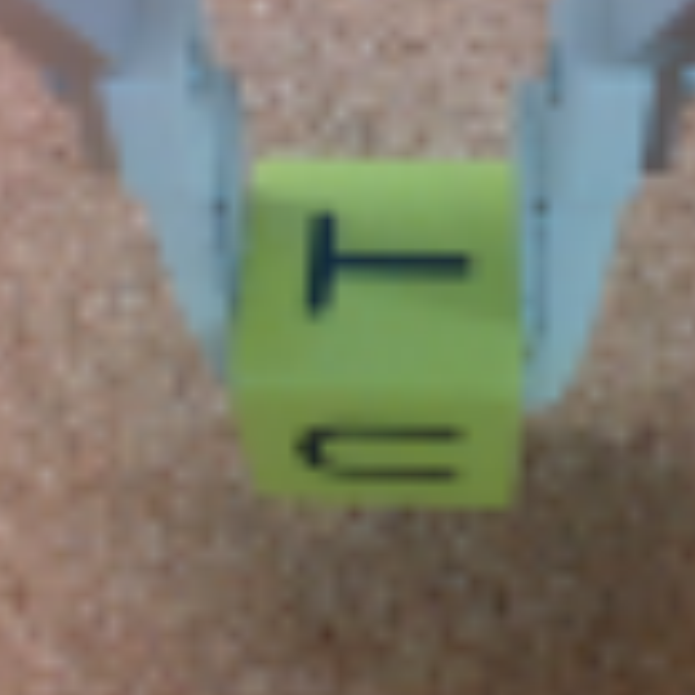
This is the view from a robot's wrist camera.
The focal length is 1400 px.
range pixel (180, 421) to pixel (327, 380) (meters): 0.066
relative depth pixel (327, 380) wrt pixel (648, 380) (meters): -0.054
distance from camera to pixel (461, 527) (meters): 0.227
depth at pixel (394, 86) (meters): 0.279
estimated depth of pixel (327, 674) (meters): 0.217
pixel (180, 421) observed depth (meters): 0.243
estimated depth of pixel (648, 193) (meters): 0.258
